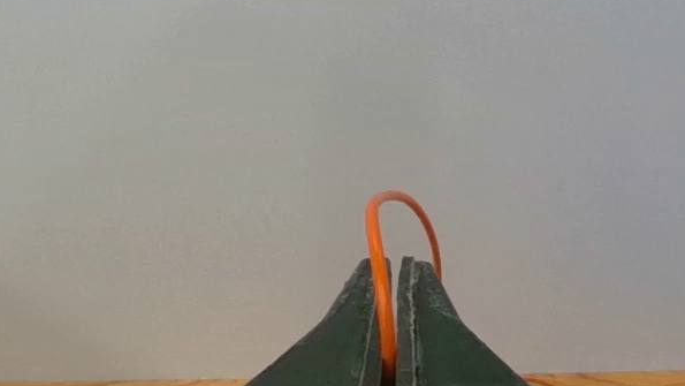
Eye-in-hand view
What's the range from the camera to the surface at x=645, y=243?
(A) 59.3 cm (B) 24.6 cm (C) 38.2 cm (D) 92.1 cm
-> A
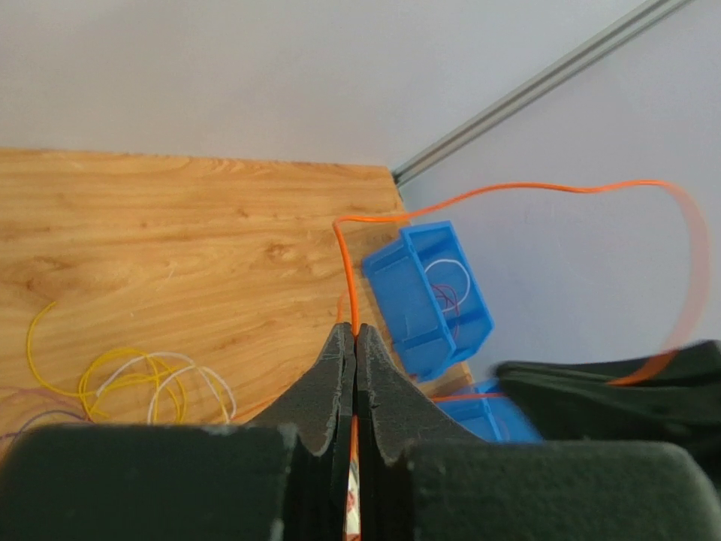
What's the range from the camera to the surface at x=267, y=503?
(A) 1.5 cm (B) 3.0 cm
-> B
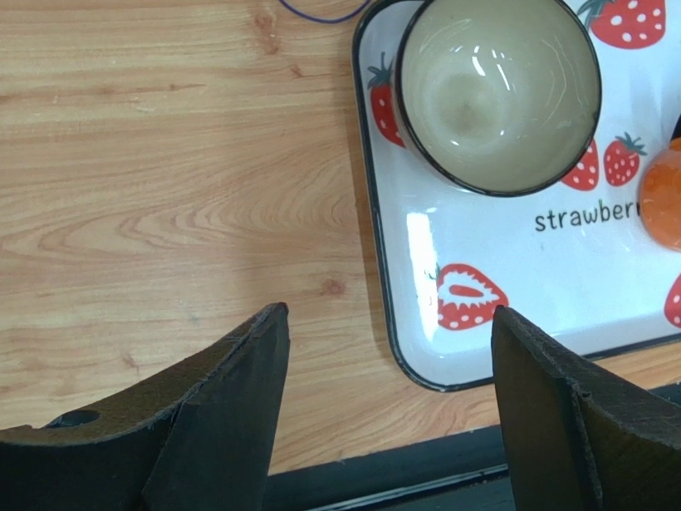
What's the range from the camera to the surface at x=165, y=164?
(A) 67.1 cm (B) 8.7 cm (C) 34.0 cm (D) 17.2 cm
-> C
